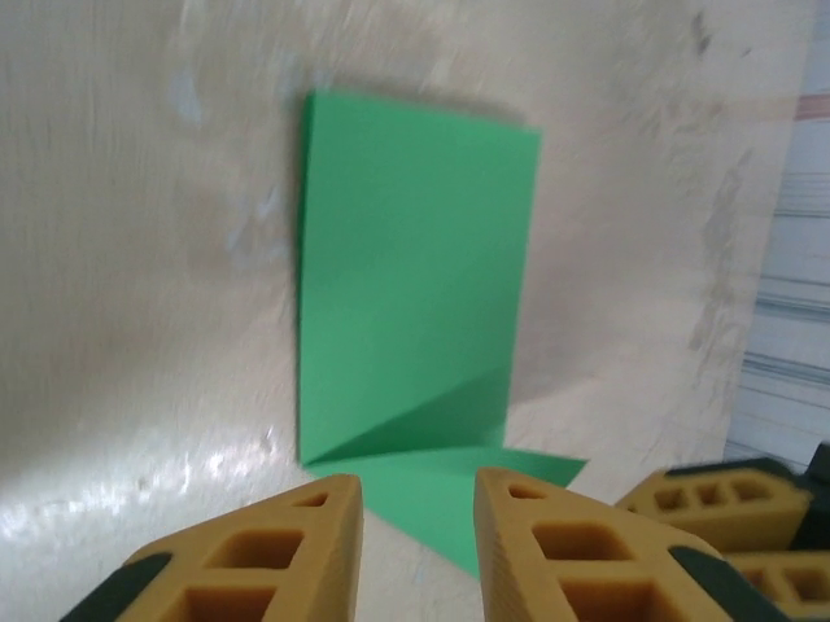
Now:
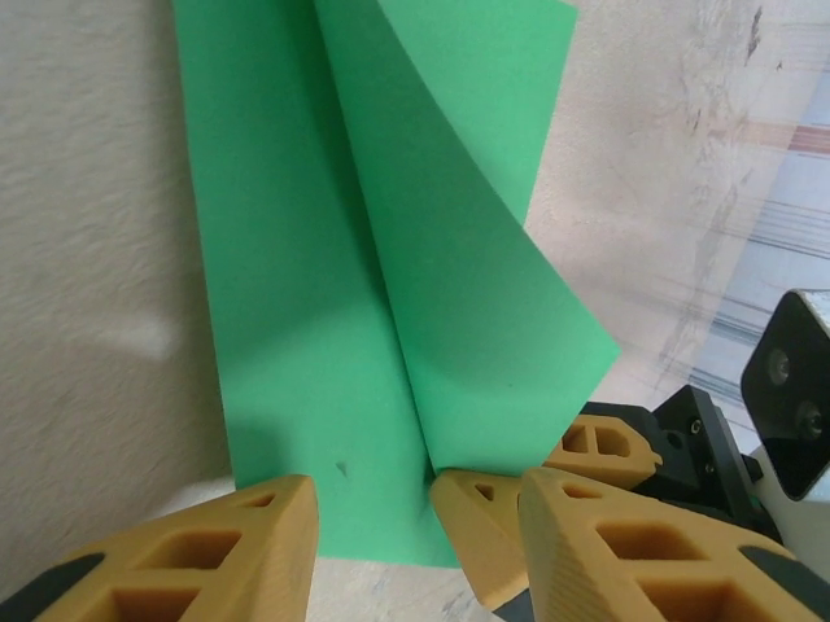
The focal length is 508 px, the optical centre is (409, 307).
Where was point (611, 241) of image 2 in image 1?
[587, 246]
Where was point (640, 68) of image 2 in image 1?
[569, 98]
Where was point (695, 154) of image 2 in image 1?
[667, 152]
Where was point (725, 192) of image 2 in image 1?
[722, 176]
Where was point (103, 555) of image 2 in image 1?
on the gripper
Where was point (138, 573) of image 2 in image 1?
on the gripper
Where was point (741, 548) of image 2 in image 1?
on the gripper
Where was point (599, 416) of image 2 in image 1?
moved
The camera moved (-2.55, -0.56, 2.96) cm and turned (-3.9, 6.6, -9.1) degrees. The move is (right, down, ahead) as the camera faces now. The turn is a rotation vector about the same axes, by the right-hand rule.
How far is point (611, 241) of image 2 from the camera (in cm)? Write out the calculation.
Same point in image 1: (587, 246)
Lens distortion: small
Without the rotation = (587, 246) rotated by (3.9, -6.6, 9.1) degrees = (535, 237)
Disparity in x = 535 - 611 = -76 px
Pixels from centre = 535 - 409 = 126 px
Depth = (focal length * move right - pixels from centre * move ahead) / disparity = (508 * (-2.55) - 126 * 2.96) / (-76) = (-1295.4 - 372.96) / (-76) = -1668.36 / (-76) = 22.0 cm
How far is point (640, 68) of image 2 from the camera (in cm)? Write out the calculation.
Same point in image 1: (569, 98)
Lens distortion: small
Without the rotation = (569, 98) rotated by (3.9, -6.6, 9.1) degrees = (544, 88)
Disparity in x = 544 - 640 = -96 px
Pixels from centre = 544 - 409 = 135 px
Depth = (focal length * move right - pixels from centre * move ahead) / disparity = (508 * (-2.55) - 135 * 2.96) / (-96) = (-1295.4 - 399.6) / (-96) = -1695 / (-96) = 17.7 cm
